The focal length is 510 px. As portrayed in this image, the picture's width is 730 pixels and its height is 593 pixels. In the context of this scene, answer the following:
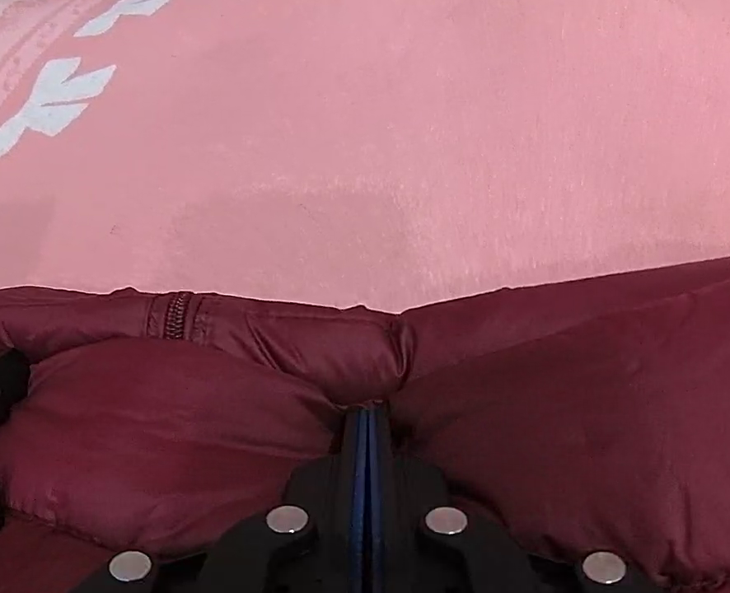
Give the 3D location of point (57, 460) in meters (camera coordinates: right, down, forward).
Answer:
(-0.078, 0.042, 0.107)

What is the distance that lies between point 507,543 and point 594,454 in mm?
33

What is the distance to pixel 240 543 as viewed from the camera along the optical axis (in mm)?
71

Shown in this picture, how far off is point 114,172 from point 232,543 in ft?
0.728

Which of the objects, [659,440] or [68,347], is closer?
[659,440]

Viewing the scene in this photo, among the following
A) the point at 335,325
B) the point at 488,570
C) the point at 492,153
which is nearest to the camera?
the point at 488,570

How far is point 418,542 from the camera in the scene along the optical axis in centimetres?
7.6

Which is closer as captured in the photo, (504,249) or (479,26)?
(504,249)

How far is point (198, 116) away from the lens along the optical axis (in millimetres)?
252

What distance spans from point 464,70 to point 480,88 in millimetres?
19

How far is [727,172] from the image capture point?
0.565 ft

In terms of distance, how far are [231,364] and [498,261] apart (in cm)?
9.3

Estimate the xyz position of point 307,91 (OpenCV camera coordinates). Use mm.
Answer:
(-30, -106, 247)

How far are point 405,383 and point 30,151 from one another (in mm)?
293

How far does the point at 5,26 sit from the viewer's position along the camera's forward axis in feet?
1.147

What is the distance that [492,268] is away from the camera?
0.164 meters

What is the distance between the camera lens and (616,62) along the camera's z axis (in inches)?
8.77

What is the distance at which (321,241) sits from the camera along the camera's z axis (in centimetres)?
18.3

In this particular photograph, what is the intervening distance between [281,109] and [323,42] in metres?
0.067

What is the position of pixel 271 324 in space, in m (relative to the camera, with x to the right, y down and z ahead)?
(-0.025, 0.008, 0.133)

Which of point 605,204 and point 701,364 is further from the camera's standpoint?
point 605,204

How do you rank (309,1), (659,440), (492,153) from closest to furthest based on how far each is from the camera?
(659,440) < (492,153) < (309,1)

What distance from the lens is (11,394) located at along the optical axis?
122 mm
